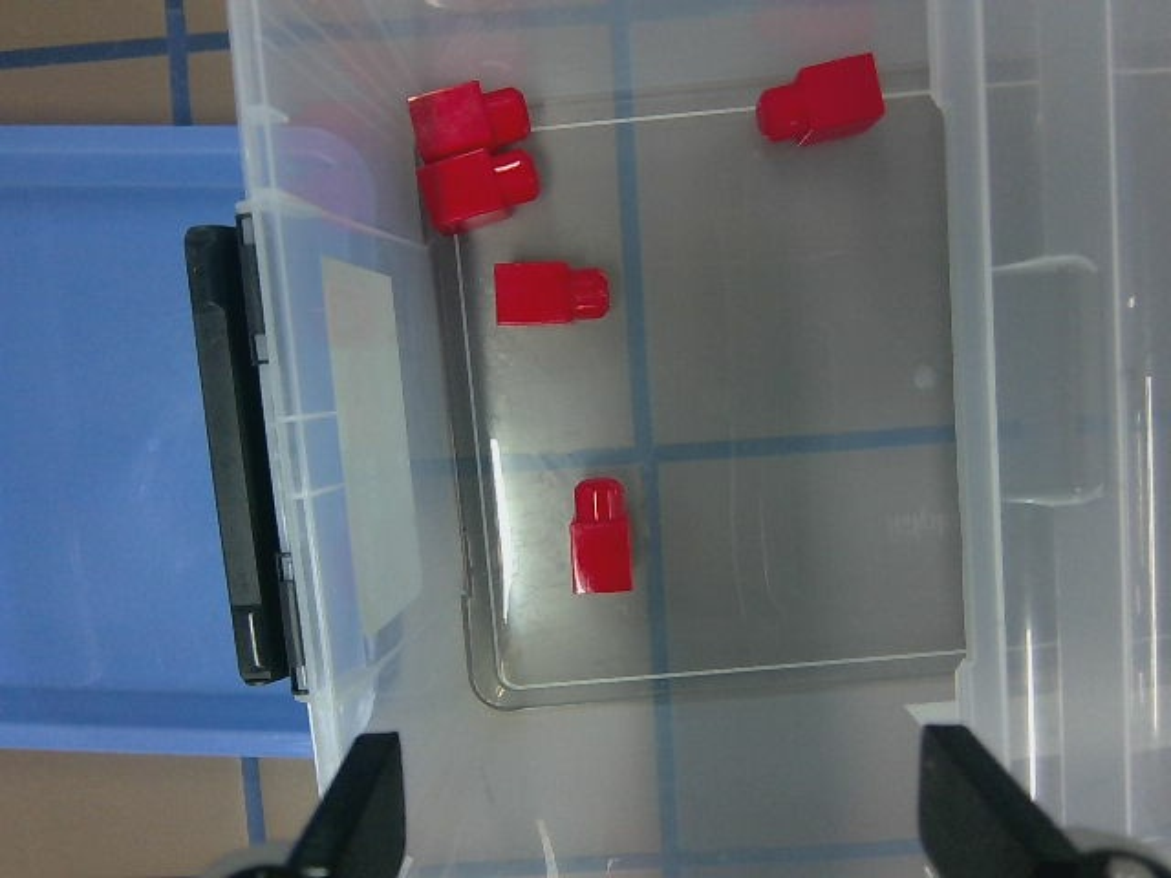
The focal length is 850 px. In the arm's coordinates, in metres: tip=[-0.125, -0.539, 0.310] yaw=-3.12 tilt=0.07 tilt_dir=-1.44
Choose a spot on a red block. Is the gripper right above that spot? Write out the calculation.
Red block: pixel (831, 101)
Going straight down, the gripper lands at: (623, 532)
Gap right in the picture ~ 0.107 m
Gap up in the picture ~ 0.215 m
Picture right, in the arm's axes = (cos(yaw), sin(yaw)) = (cos(-3.12), sin(-3.12)) = (-1.000, -0.022)
Picture up, in the arm's axes = (-sin(yaw), cos(yaw)) = (0.022, -1.000)
Move = gap right * picture right + gap up * picture up = 0.107 * (-1.000, -0.022) + 0.215 * (0.022, -1.000) = (-0.102, -0.217) m
Goal = tip + move = (-0.125, -0.539) + (-0.102, -0.217) = (-0.227, -0.756) m
Length of the move = sqrt((-0.102)**2 + (-0.217)**2) = 0.240 m
Lined up (within 0.02 m)? 0.240 >= 0.02, so no
